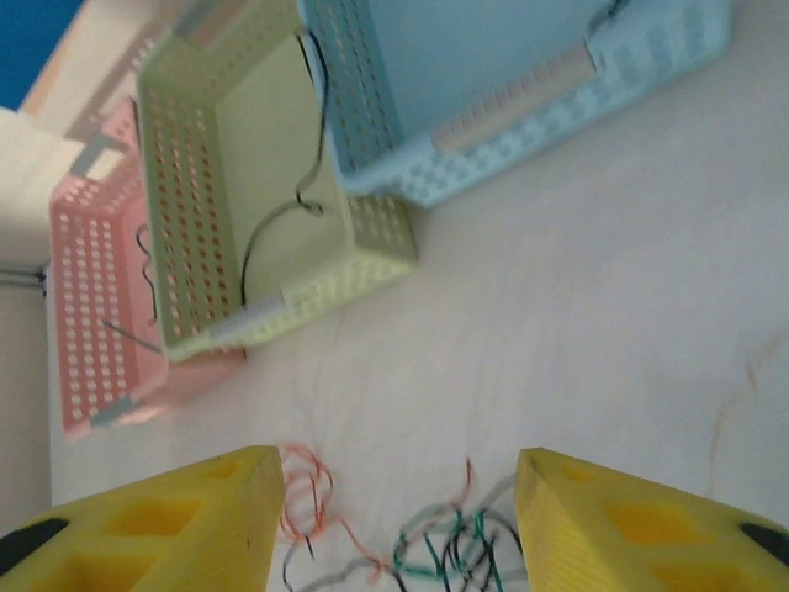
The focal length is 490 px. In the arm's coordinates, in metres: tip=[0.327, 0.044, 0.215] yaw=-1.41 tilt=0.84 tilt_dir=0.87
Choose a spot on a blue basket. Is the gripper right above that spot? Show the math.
Blue basket: pixel (453, 89)
Going straight down, the gripper lands at: (622, 403)
Offset right in the picture ≈ -0.096 m
Offset up in the picture ≈ 0.208 m
Picture right, in the arm's axes = (cos(yaw), sin(yaw)) = (cos(-1.41), sin(-1.41)) = (0.160, -0.987)
Picture up, in the arm's axes = (-sin(yaw), cos(yaw)) = (0.987, 0.160)
Move = offset right · picture right + offset up · picture up = -0.096 · (0.160, -0.987) + 0.208 · (0.987, 0.160) = (0.190, 0.128) m
Goal = tip + move = (0.327, 0.044) + (0.190, 0.128) = (0.517, 0.172) m
Length of the move = √(0.190² + 0.128²) = 0.229 m
Lined up (within 0.02 m)? 0.229 ≥ 0.02, so no
